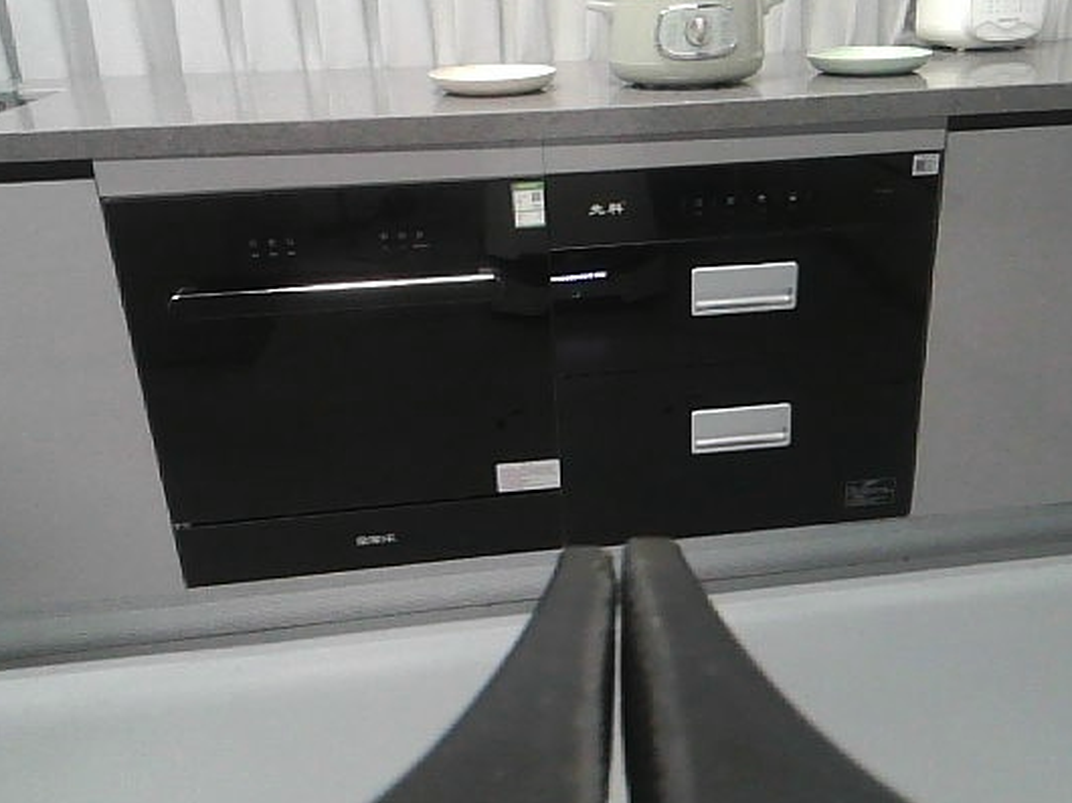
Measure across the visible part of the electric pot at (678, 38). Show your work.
Real size: about 23.2 cm
Endpoints: (610, 43), (763, 33)
Apparent size = sqrt((763 - 610)^2 + (43 - 33)^2) = 153 px
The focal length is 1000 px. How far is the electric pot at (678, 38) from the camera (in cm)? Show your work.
Depth = focal length * real size / apparent size = 1000 * 23.2 / 153 = 151.6 cm
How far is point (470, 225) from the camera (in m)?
1.426
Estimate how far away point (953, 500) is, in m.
1.734
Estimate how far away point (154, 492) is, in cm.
150.3
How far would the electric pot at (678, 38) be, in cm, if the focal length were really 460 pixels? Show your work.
Depth = focal length * real size / apparent size = 460 * 23.2 / 153 = 69.8 cm
